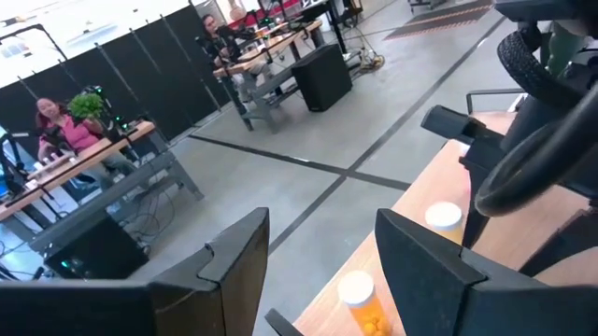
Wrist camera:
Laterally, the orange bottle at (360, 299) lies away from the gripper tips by 3.0 centimeters to the right.
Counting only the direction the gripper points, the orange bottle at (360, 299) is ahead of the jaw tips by 6.8 centimeters.
